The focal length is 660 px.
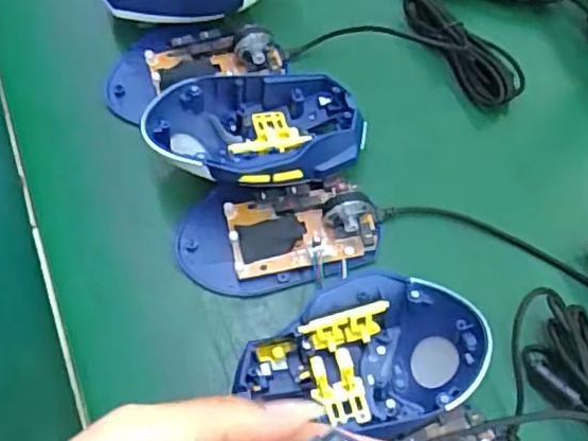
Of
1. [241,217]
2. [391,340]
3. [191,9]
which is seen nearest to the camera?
[391,340]

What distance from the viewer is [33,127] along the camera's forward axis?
430mm

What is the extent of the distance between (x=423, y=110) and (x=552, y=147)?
0.10 m

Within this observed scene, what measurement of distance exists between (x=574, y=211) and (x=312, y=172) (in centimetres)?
22.5

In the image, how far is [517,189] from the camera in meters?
0.49

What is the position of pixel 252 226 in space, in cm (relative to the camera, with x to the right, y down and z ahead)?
(-2.3, 0.3, 36.6)

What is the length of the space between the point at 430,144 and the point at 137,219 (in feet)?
0.73

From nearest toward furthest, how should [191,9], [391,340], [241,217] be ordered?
[391,340] → [241,217] → [191,9]

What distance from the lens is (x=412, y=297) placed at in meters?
0.33

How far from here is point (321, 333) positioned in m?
0.33

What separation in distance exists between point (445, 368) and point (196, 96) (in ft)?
0.66

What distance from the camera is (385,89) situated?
0.44 metres

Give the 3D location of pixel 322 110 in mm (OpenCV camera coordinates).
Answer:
(17, -65, 393)

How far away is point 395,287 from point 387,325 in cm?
2.2

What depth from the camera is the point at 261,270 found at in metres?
0.36

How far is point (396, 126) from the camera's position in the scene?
472 mm

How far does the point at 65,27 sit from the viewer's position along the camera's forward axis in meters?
0.46

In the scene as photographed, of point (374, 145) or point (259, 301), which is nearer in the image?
point (259, 301)

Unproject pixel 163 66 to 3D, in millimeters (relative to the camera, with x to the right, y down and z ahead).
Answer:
(-81, -96, 417)

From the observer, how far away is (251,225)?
0.37 meters

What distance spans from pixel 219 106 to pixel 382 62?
110mm

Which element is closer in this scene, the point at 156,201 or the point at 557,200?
the point at 156,201
